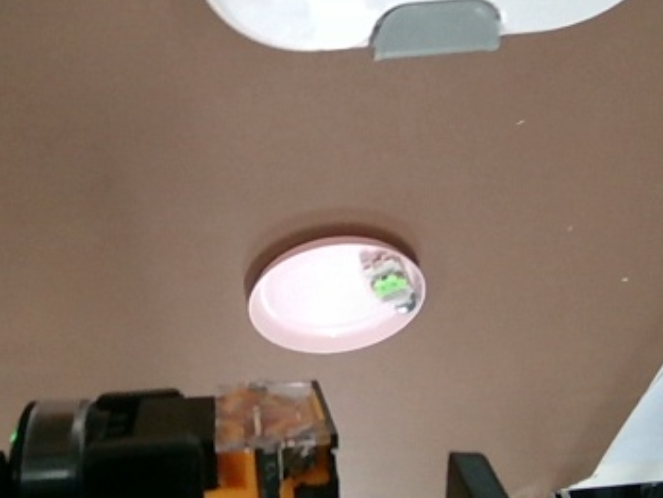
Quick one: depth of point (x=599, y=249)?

31.0 inches.

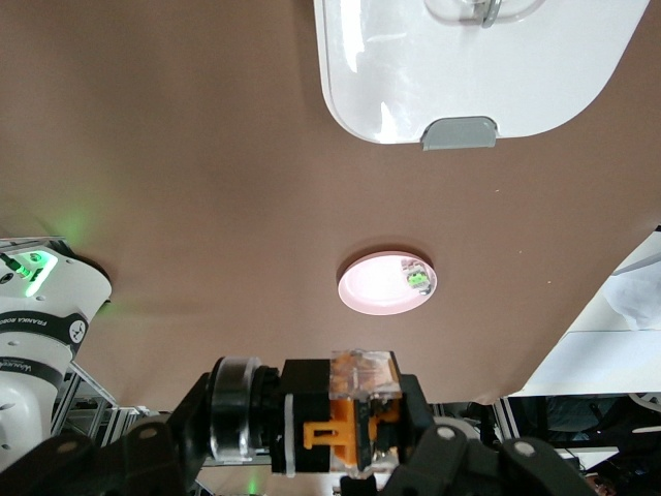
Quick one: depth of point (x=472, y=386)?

45.8 inches.

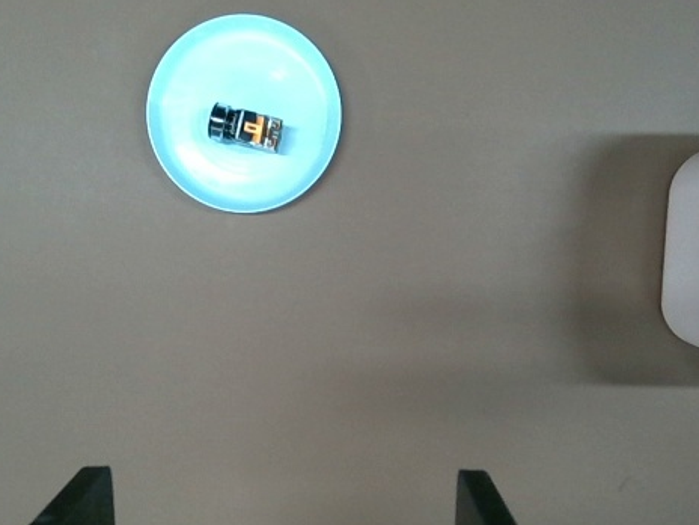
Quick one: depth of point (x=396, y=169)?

23.1 inches.

